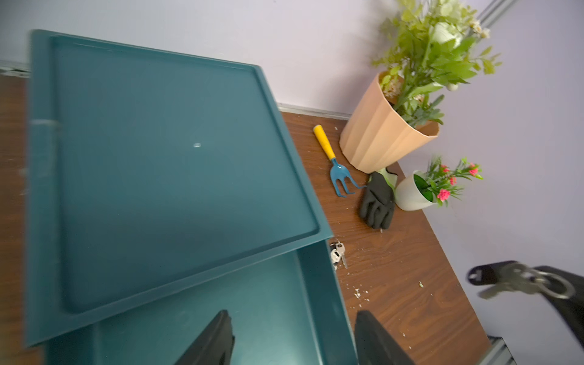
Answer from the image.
### Must the end effector translate rightward to align with the key at pixel x=339, y=245?
A: Yes
B: No
A

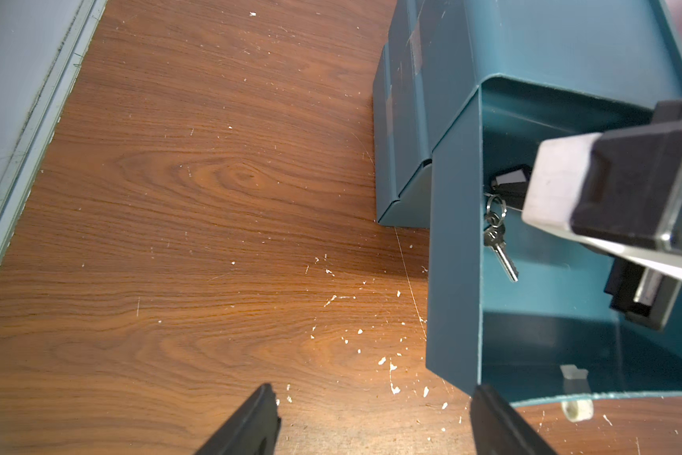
### Must the end effector translate rightward to align with the key at pixel x=495, y=233?
A: No
B: Yes
B

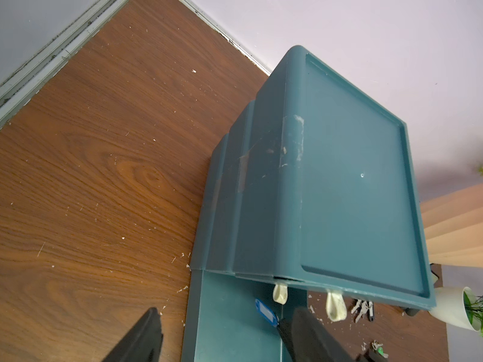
### Must the end effector translate rightward to align with the blue-tagged key?
A: No
B: Yes
B

